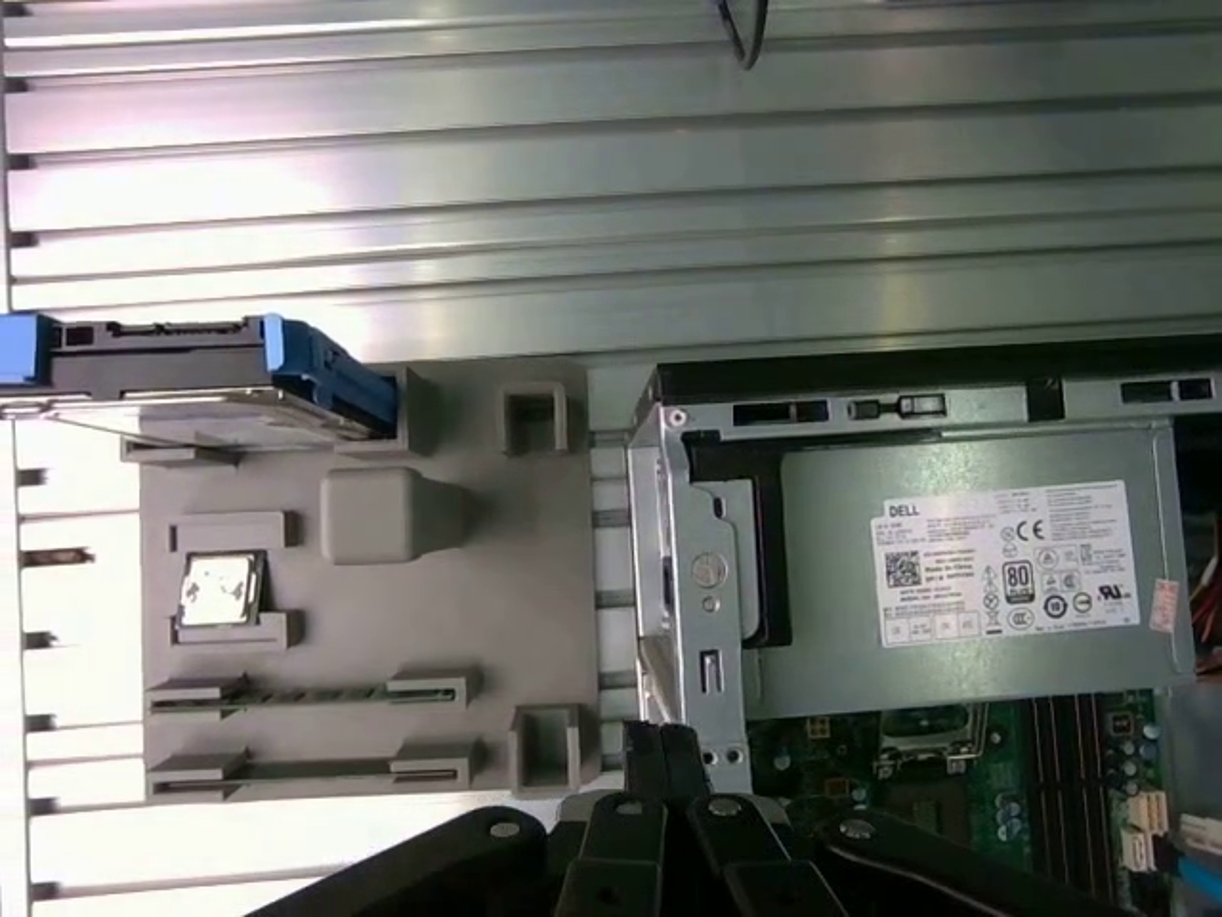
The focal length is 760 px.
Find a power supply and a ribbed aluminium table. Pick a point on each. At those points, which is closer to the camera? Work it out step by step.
Power supply: pixel (974, 575), depth: about 21.8 cm
Ribbed aluminium table: pixel (611, 155), depth: about 38.5 cm
Compare the depths: 21.8 < 38.5
Answer: power supply
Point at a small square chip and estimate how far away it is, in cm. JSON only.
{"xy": [220, 591], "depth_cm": 35.1}
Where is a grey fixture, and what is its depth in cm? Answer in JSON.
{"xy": [384, 633], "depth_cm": 36.1}
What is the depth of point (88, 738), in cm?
36.3
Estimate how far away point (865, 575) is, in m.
0.217
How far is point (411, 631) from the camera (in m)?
0.362
